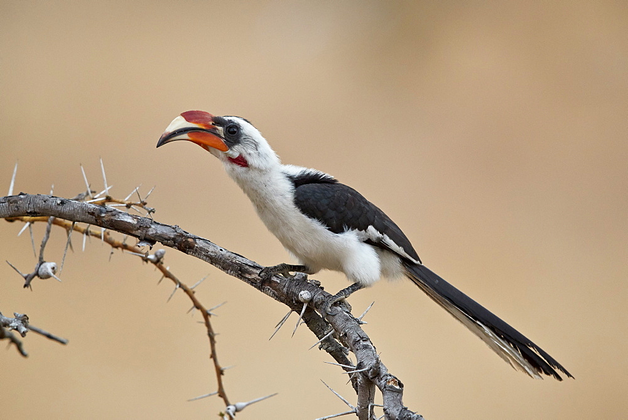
Tell me how long the bird is, end to end. Round it.
The estimated length of the bird is 42 centimeters.

Can the hand, opened 16 centimeters, get around the bird? Return a boolean.
true

How far does the camera sit from the bird? Round it.
From the lens, the bird is about 72 centimeters away.

